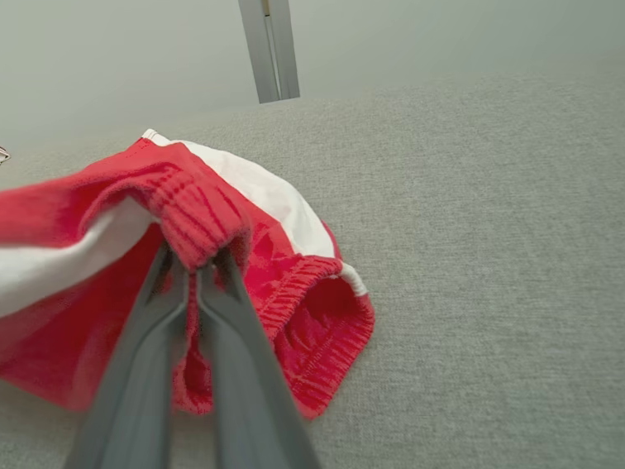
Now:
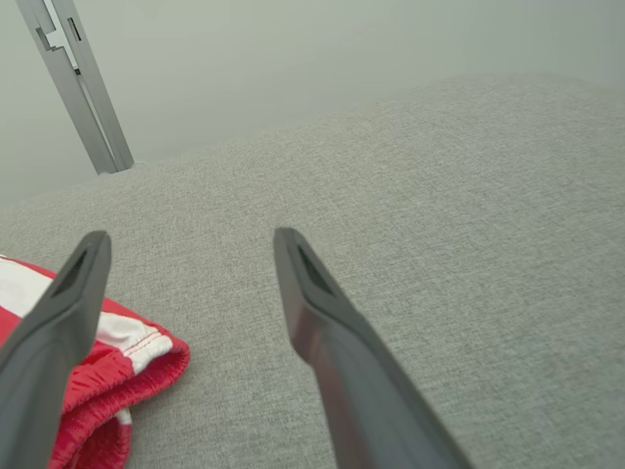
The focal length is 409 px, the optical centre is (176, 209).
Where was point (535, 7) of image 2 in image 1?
out of view
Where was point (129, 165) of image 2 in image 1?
[295, 99]
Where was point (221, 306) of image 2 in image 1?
[470, 218]
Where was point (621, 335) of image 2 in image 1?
out of view
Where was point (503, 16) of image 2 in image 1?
out of view
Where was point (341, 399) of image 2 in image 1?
on the gripper
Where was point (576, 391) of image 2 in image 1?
out of view
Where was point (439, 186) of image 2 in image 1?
out of view
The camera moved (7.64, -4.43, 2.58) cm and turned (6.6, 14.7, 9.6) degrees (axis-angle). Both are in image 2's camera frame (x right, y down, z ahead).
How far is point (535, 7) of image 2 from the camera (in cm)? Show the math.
In image 1: out of view, so can't triangulate
Depth by eye ≈ 62.6 cm
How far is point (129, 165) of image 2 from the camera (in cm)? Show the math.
In image 1: (295, 99)
Lens distortion: small
Corrected for the turn = (295, 99) rotated by (-6.6, -14.7, -9.6) degrees = (171, 142)
Shift in x = 171 − 129 = 42 px
Pixels from centre = 171 − 176 = -5 px
Depth = (focal length × move right − pixels from centre × move ahead) / shift = (409 × 7.64 − (-5) × 2.58) / 42 = (3124.76 − (-12.9)) / 42 = 3137.66 / 42 = 74.7 cm
